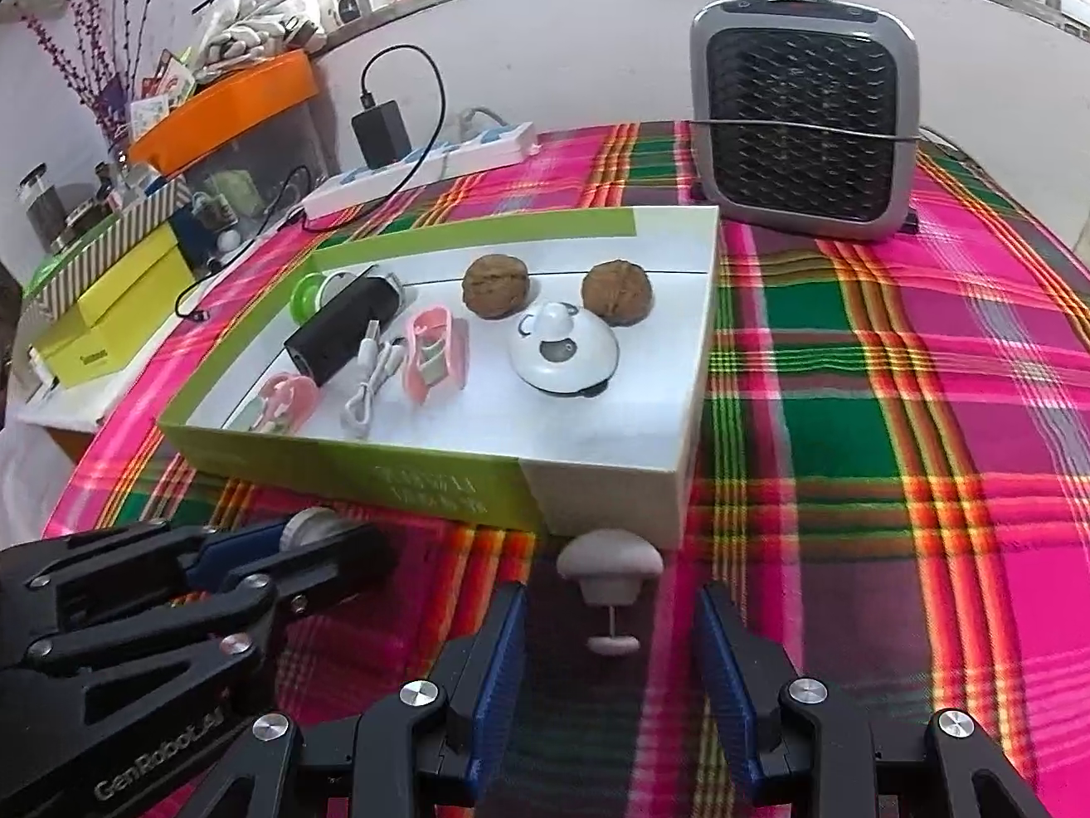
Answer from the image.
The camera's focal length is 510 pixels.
Was the camera aimed too far right to have the grey fan heater centred? -> No.
Going sideways from the left border of the picture to the pink clip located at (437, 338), would the path cross the grey fan heater's horizontal position? -> No.
Suppose a toy car drives from the orange tray located at (244, 99) straight to the photo's left side. Does it have to cross the middle of the photo? -> No.
